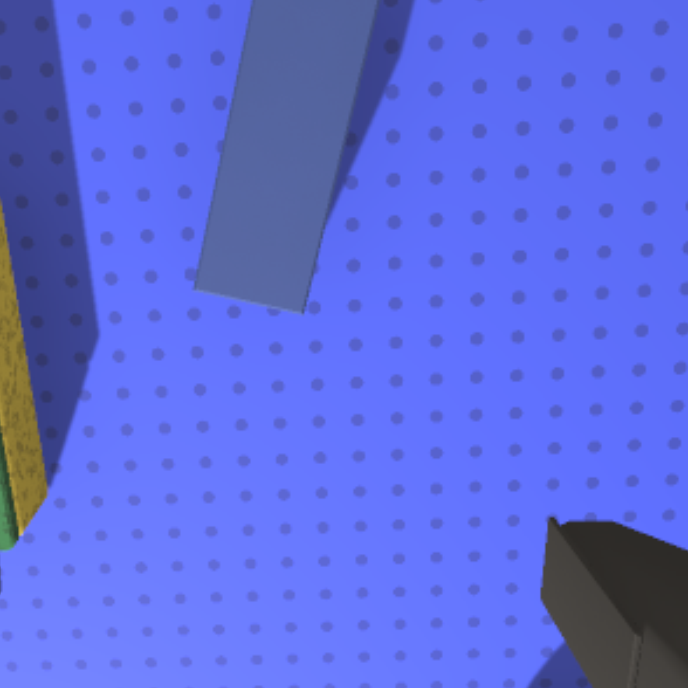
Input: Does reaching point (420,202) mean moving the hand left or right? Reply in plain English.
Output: Right, as far as I can tell.
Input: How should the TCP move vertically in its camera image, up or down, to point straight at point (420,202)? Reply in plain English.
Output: Go up to aim at point (420,202).
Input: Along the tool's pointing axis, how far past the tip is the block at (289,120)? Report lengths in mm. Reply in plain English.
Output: It's 119mm.
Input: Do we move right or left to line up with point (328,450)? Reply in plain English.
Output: The answer is right.
